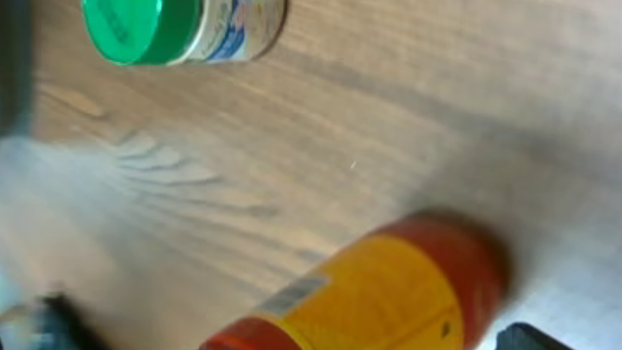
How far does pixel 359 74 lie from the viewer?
274 mm

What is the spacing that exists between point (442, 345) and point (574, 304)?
0.214 ft

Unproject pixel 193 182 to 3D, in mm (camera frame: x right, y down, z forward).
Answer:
(-79, 5, 367)

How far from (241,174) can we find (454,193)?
0.134m

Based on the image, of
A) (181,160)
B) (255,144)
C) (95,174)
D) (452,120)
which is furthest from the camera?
(95,174)

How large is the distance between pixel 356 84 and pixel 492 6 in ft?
0.239

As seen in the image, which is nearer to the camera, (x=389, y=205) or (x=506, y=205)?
(x=506, y=205)

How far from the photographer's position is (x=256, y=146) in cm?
32.5

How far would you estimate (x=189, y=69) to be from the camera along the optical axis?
35.1 centimetres

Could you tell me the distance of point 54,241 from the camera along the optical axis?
1.686ft

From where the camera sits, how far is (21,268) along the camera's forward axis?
0.576 m

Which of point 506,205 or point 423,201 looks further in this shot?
point 423,201

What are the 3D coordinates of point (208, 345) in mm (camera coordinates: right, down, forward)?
(-31, 50, 166)

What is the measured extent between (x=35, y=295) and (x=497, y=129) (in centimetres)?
51.2

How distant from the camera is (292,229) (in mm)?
319

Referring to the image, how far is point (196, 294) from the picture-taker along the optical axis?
386 millimetres

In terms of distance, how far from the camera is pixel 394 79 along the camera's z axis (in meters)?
0.262

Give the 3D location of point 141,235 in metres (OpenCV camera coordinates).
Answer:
(-0.129, 0.046, 0.417)

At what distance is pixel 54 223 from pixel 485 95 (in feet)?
1.384

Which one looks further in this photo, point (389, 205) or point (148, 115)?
point (148, 115)

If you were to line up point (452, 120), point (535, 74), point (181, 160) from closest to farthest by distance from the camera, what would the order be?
point (535, 74)
point (452, 120)
point (181, 160)

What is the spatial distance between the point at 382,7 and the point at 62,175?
348 mm

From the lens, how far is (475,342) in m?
0.223
